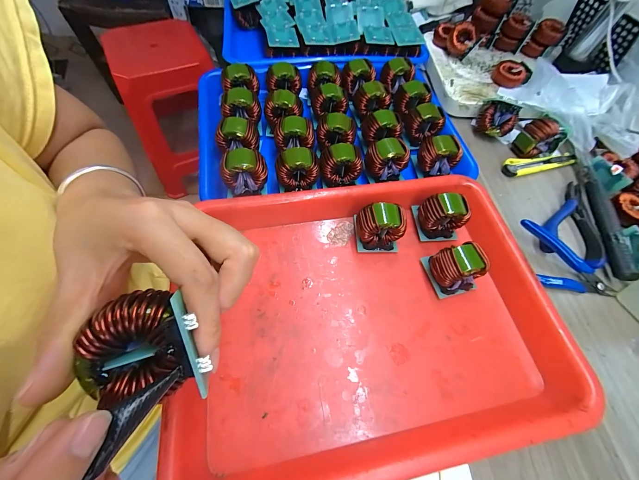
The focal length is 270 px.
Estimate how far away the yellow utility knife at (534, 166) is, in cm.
37.5
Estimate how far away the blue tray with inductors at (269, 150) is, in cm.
36.1
